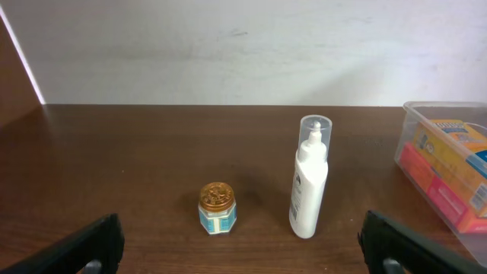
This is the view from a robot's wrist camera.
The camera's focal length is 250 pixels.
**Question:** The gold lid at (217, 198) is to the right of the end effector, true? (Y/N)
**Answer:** N.

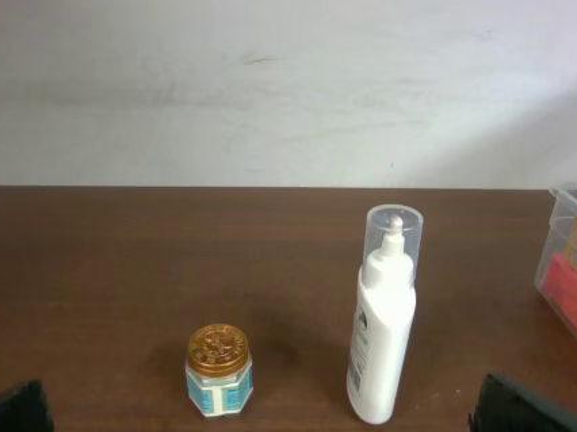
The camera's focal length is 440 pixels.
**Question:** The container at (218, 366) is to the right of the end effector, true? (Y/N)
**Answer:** N.

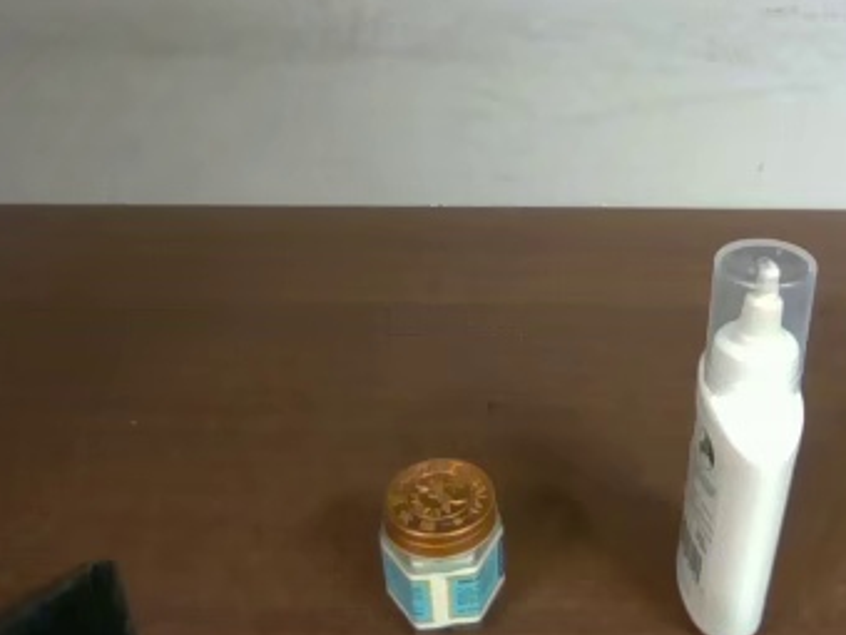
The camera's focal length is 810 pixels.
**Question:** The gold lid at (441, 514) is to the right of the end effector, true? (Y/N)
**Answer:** N.

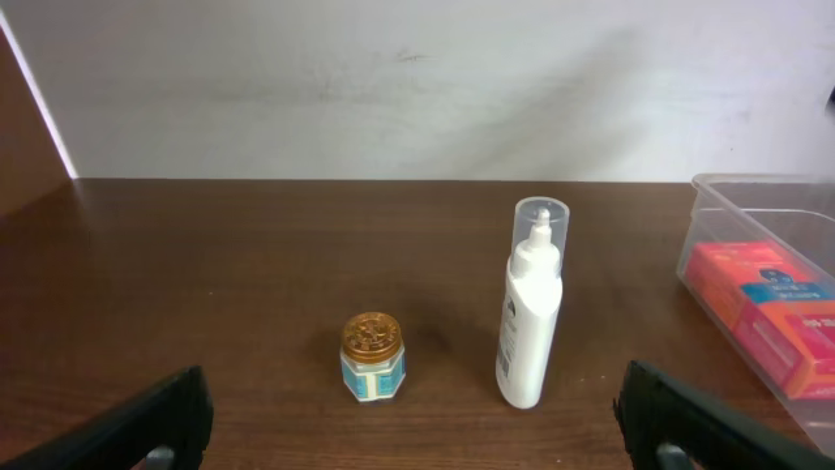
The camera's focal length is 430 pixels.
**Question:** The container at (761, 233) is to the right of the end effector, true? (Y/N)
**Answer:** Y.

